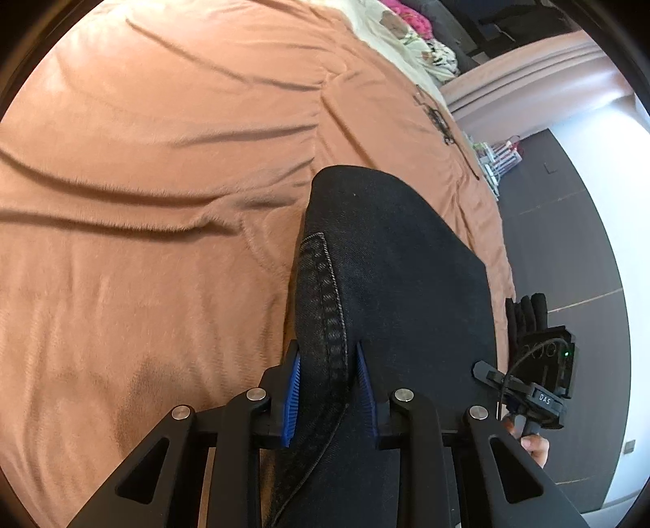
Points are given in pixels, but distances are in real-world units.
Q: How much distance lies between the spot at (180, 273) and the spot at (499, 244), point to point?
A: The 3D distance between the spot at (180, 273) and the spot at (499, 244) comes to 79.2 cm.
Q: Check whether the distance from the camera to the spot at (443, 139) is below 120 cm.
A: Yep
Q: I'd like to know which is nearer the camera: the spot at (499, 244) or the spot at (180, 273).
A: In the depth comparison of the spot at (499, 244) and the spot at (180, 273), the closer one is the spot at (180, 273).
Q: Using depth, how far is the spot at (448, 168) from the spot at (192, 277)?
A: The real-world distance between the spot at (448, 168) and the spot at (192, 277) is approximately 54.2 cm.
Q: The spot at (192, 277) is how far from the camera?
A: The spot at (192, 277) has a depth from the camera of 11.8 cm.
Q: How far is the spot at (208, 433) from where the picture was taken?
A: Relative to the camera, the spot at (208, 433) sits at a depth of 6.1 cm.
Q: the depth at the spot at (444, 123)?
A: The depth of the spot at (444, 123) is 60.1 cm.
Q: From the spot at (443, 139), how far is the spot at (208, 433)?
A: The spot at (208, 433) lies at a distance from the spot at (443, 139) of about 68.7 cm.
